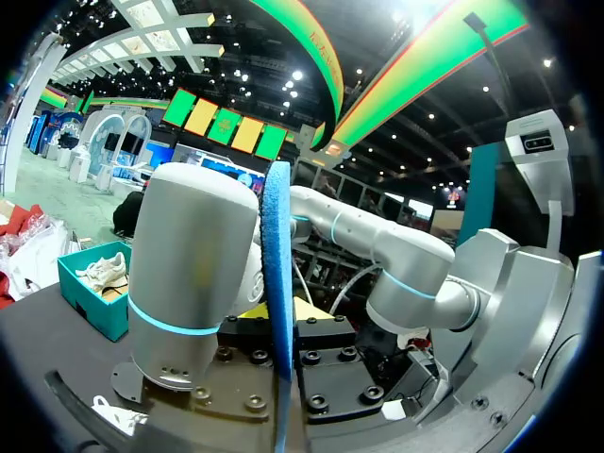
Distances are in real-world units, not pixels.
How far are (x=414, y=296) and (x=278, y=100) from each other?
680.5cm

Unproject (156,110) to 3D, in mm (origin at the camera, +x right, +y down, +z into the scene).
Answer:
(-5008, -4140, 4993)

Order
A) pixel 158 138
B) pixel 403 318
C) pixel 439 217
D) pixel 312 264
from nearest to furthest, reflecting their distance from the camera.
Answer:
pixel 403 318
pixel 312 264
pixel 158 138
pixel 439 217

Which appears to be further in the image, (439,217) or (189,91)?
(439,217)

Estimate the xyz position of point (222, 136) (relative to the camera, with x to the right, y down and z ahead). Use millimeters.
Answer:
(-2488, -3047, 6012)

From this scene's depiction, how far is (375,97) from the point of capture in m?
3.66

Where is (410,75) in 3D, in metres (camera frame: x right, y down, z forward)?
(2.230, -2.932, 2.558)

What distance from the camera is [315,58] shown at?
2810mm

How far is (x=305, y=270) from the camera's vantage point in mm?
2377

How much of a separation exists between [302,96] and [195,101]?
3.73 m

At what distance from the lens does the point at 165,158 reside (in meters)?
5.38

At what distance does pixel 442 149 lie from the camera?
15.387ft

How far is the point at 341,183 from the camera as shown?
2275 millimetres

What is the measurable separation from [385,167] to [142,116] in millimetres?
7998

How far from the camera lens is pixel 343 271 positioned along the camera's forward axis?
2.45m

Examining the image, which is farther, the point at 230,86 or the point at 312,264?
the point at 230,86

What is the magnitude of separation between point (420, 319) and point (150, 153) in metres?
6.96

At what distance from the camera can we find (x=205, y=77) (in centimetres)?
469.0

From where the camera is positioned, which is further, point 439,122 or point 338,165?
point 338,165

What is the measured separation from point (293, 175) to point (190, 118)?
18.950 feet

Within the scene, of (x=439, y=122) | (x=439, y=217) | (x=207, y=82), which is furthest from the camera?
(x=439, y=217)

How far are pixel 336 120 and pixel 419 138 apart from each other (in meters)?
2.74

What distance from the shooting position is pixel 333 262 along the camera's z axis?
2.43m
